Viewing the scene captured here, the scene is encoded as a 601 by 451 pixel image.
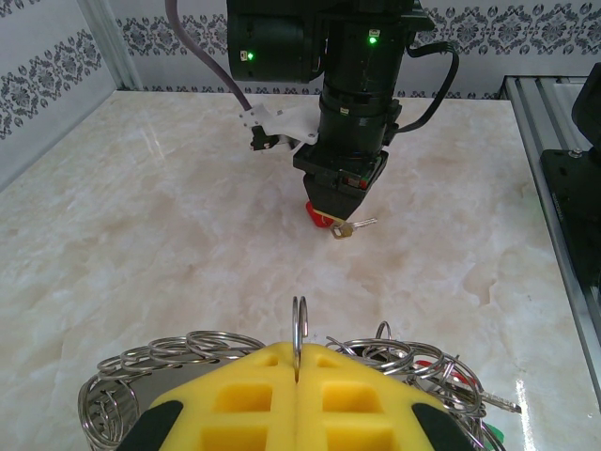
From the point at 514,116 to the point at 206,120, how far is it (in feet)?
1.534

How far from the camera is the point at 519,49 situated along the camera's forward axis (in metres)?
0.569

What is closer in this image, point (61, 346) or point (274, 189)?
point (61, 346)

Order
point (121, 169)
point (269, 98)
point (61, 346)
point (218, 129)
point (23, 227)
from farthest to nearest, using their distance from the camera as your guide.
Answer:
point (269, 98) > point (218, 129) > point (121, 169) > point (23, 227) > point (61, 346)

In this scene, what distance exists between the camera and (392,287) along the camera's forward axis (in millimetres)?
351

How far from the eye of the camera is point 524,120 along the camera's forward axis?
516 millimetres

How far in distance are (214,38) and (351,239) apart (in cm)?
50.6

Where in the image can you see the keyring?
(299, 324)

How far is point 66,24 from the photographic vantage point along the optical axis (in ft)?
2.112

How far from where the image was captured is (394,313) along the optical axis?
33.3 centimetres

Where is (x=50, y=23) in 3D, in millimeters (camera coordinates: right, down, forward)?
(-411, -344, 615)

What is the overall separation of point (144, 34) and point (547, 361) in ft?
2.639

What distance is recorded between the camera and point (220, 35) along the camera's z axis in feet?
2.213

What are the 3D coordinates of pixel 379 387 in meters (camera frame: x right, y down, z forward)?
(0.016, 0.030, 0.070)

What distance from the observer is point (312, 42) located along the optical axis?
0.247 metres

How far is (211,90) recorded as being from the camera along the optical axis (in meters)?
0.763

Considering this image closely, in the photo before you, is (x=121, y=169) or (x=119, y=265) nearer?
(x=119, y=265)

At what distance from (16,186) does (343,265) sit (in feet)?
1.605
